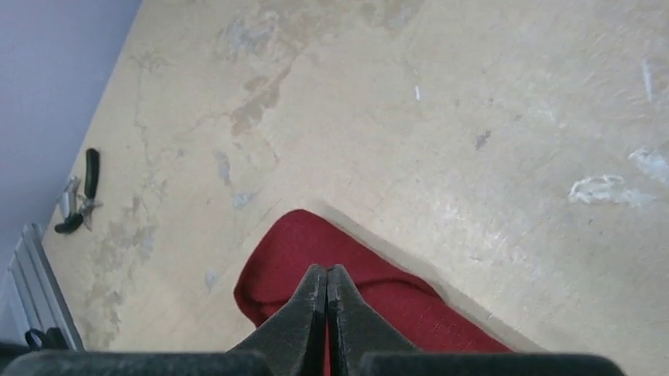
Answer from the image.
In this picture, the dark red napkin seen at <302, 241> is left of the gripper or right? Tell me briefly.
The dark red napkin seen at <302, 241>? left.
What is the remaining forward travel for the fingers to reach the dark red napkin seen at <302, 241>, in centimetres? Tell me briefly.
About 8.1 cm.
